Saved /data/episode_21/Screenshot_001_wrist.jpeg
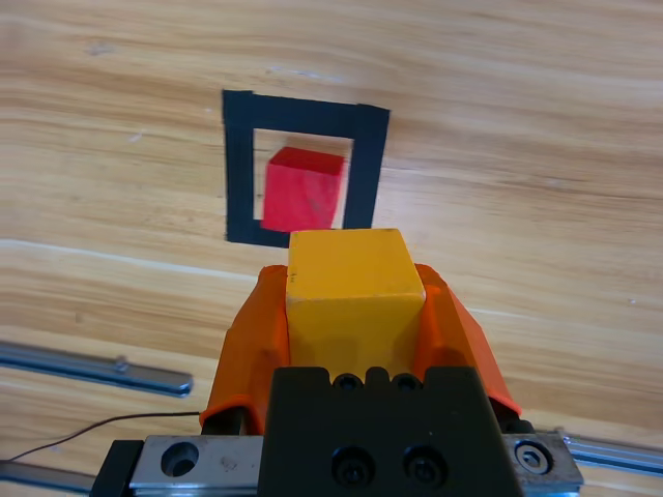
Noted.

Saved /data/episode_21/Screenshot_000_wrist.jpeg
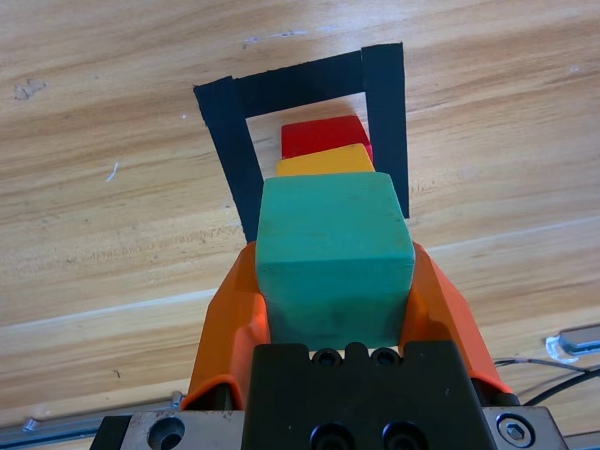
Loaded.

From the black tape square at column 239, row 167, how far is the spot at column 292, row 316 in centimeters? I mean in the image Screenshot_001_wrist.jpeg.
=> 17.5
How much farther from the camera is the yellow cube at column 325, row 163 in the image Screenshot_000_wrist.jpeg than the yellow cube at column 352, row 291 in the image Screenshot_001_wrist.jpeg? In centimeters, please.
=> 4.6
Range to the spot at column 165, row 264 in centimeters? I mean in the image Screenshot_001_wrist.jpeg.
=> 31.2
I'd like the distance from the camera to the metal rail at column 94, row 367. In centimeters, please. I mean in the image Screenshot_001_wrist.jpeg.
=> 36.2
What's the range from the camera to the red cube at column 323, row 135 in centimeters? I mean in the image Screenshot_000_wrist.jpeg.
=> 18.9
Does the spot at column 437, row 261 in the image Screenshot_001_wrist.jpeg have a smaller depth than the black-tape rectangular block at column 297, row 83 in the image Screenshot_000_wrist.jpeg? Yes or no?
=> No
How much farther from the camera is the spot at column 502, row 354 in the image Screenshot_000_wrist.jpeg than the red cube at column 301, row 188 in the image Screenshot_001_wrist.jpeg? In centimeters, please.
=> 10.3
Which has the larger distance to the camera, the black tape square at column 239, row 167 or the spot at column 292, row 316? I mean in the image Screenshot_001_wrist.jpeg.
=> black tape square at column 239, row 167
